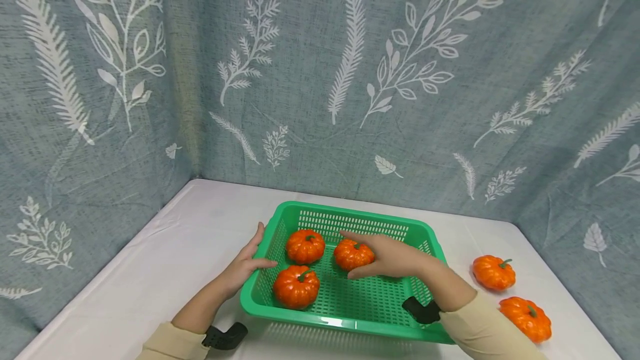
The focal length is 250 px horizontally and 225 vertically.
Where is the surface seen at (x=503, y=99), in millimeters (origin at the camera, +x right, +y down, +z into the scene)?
(380, -196, 547)

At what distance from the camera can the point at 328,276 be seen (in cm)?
51.5

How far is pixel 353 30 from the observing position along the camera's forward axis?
474 millimetres

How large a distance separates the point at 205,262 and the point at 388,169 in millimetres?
506

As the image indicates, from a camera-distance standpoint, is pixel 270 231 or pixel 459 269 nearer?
pixel 270 231

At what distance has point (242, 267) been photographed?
385 millimetres

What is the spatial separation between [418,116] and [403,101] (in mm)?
56

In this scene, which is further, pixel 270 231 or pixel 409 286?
pixel 409 286

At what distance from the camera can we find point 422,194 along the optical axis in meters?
0.729

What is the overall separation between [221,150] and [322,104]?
0.305m

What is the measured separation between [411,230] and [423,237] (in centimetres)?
3.1

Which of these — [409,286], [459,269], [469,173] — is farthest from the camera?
[469,173]

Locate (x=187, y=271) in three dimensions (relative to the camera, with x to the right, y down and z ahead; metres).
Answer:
(-0.288, 0.206, 0.497)

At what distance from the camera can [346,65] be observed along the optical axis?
1.674 feet

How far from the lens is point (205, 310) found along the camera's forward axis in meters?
0.348

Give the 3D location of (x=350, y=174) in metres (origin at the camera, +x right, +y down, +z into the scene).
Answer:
(0.056, -0.016, 0.695)

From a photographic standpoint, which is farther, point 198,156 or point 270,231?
point 198,156

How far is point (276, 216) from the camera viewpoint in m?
0.507

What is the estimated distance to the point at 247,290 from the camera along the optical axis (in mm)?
368

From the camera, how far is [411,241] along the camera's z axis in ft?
1.875

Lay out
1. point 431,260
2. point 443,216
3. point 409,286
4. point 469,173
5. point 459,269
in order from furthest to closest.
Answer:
1. point 443,216
2. point 469,173
3. point 459,269
4. point 409,286
5. point 431,260

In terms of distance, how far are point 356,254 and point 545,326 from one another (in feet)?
1.194

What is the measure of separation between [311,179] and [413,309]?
0.444 meters
